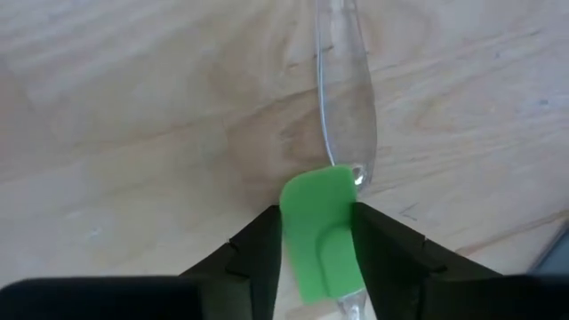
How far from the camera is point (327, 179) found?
0.10 meters

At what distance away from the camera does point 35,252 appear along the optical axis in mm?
95

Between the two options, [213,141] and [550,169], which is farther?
[550,169]

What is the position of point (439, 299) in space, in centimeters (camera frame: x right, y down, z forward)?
(2.9, 2.6, 5.3)

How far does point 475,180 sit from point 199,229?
11.7 centimetres

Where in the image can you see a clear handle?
[349,116]

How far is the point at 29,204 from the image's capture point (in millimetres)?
89

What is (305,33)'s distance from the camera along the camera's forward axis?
0.286ft

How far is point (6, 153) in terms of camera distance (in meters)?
0.08

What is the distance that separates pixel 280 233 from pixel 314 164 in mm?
28

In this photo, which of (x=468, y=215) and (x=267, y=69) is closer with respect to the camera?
(x=267, y=69)

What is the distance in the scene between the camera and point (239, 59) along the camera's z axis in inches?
3.39

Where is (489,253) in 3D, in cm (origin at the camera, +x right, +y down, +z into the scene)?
(10.3, 4.6, 14.5)

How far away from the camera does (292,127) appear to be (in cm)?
9.8

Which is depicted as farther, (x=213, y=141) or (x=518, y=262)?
(x=518, y=262)

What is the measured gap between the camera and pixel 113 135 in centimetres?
8.7

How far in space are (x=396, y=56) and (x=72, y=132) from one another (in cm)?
10.4

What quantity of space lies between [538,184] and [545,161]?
1.2 centimetres
